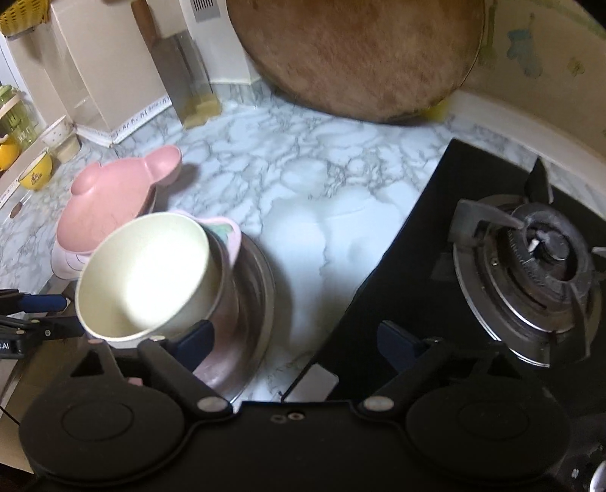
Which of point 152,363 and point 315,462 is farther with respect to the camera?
point 152,363

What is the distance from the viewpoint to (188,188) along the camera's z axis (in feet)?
1.193

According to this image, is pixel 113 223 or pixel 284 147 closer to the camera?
pixel 113 223

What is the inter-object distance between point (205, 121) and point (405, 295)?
0.475 meters

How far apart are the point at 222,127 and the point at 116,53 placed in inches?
10.39

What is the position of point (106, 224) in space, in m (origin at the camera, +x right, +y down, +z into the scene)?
(-0.263, -0.045, 0.322)

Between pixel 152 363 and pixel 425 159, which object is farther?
pixel 425 159

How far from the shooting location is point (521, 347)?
0.552ft

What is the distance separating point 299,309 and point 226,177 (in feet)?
0.724

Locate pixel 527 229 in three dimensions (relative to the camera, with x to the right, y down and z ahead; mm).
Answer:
(210, -25, 193)

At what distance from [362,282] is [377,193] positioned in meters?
0.116

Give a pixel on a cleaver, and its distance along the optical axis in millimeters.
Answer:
[178, 80], 439 millimeters

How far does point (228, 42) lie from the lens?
15.46 inches

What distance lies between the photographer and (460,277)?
217mm

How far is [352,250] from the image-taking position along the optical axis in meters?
0.265

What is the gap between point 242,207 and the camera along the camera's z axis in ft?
1.057

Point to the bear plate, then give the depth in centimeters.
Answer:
(114,201), 34.2 centimeters

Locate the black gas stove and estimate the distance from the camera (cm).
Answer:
[530,257], 17.6 cm

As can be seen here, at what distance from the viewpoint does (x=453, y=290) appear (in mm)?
217

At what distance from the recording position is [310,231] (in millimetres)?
286

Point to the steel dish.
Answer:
(261,288)

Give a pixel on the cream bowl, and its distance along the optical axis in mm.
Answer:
(148, 273), 211 mm
